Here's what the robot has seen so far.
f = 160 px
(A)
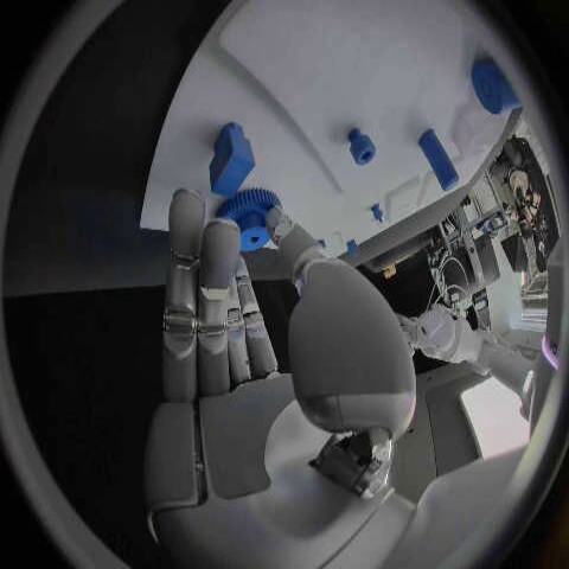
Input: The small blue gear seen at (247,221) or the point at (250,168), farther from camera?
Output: The small blue gear seen at (247,221).
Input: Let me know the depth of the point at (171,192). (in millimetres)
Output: 86 mm.
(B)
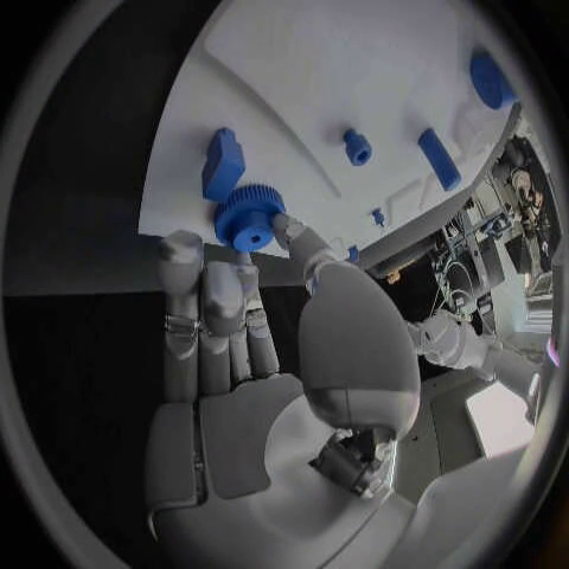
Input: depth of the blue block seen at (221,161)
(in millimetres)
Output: 55 mm.
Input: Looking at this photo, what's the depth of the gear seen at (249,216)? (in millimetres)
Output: 116 mm.
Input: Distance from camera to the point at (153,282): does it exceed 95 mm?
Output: Yes.
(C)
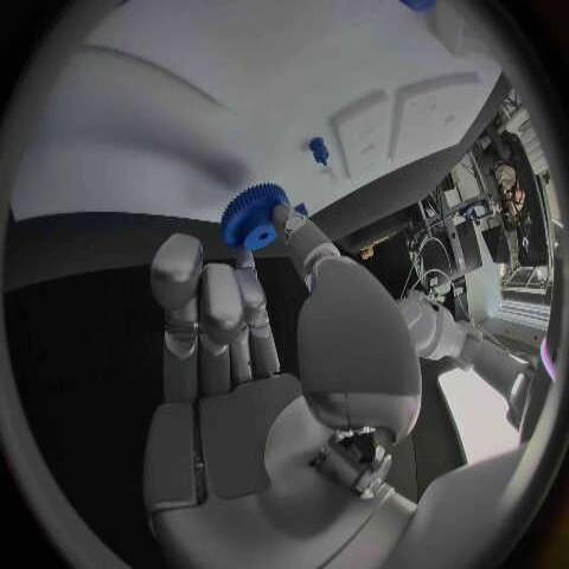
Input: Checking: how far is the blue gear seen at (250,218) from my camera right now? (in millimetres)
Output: 119 mm.
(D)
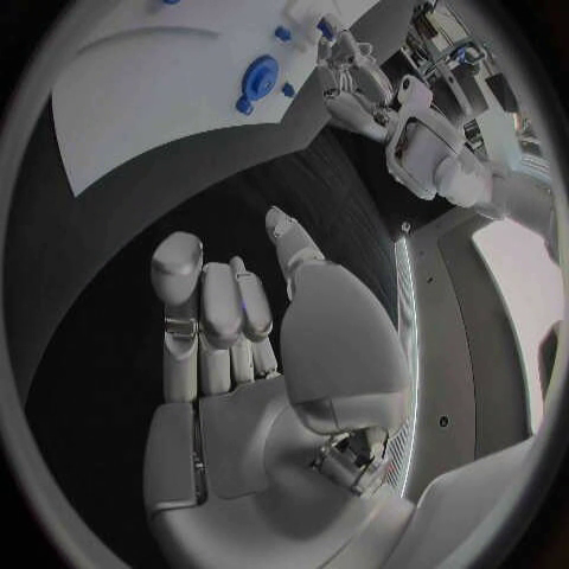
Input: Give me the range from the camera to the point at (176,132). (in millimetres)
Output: 135 mm.
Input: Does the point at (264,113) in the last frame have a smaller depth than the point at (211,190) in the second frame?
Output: No.
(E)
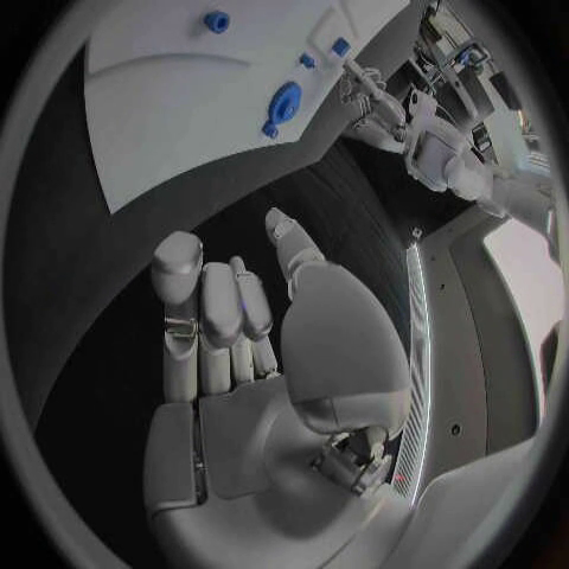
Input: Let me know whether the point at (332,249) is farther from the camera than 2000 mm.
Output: No.
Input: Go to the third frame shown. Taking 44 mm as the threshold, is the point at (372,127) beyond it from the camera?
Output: Yes.
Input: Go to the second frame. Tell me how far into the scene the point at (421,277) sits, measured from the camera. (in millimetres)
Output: 2055 mm.
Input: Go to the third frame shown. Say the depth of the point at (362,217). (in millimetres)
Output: 448 mm.
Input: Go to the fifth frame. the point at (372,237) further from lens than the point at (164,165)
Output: Yes.
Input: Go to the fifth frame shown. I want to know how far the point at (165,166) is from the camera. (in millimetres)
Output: 125 mm.
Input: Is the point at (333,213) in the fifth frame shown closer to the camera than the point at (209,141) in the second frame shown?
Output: No.
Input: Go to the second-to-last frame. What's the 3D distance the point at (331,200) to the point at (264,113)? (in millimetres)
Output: 1242 mm.
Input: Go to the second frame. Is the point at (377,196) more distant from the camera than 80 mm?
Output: Yes.
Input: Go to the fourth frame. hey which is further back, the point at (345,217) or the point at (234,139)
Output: The point at (345,217).
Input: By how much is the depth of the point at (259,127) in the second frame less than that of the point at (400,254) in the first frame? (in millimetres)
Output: 1130 mm.
